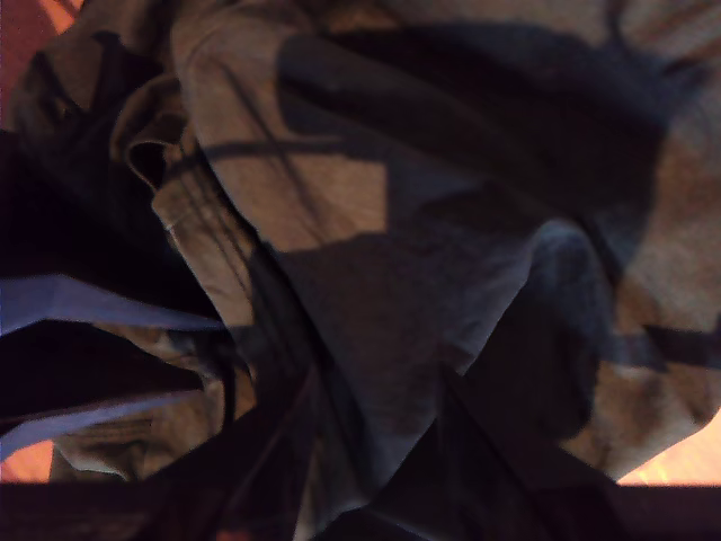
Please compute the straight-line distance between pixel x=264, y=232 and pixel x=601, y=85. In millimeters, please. Approx. 110mm.
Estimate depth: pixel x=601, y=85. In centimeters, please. Approx. 15cm.
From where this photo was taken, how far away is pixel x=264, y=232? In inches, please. Approx. 6in.
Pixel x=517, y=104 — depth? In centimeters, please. Approx. 16cm.
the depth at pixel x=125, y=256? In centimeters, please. Approx. 17cm.
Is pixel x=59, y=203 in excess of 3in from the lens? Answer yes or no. Yes.
